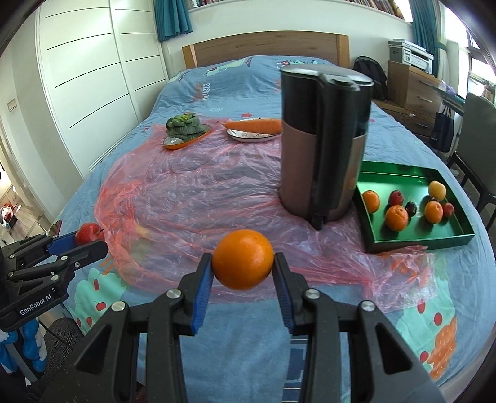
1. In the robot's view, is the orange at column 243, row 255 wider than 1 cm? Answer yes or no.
yes
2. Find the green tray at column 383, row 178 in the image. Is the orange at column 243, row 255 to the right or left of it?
left
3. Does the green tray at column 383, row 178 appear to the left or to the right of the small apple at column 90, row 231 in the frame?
right
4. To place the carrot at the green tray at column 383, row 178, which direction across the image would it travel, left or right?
right
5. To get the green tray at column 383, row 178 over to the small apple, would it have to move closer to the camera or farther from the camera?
closer
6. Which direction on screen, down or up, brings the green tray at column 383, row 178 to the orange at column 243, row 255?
down
